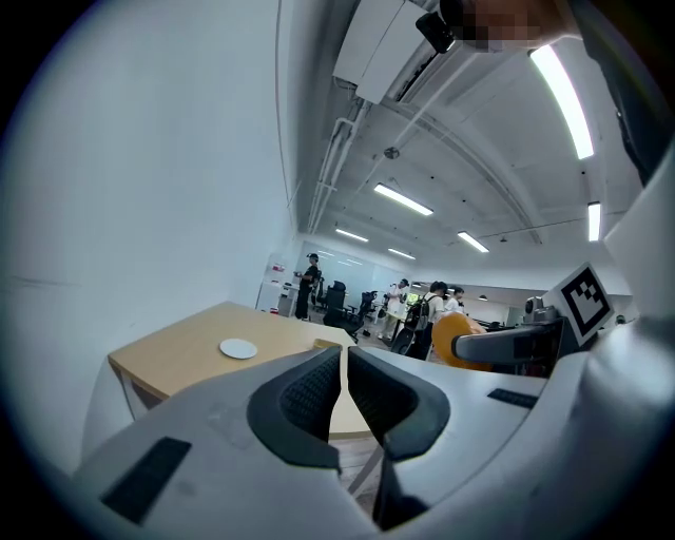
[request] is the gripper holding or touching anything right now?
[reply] no, its jaws look empty and aren't touching anything.
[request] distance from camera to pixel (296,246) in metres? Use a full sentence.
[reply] Measured from the camera, pixel (296,246) is 4.82 metres away.
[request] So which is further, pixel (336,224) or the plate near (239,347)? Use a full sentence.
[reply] Between the plate near (239,347) and pixel (336,224), the one that lies farther from the camera is pixel (336,224).
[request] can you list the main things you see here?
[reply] table, white round plate, office chairs, people, ceiling lights, black and white square marker, gripper jaws
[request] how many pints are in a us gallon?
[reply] 8 pints
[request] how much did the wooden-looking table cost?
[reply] can't tell from the photo
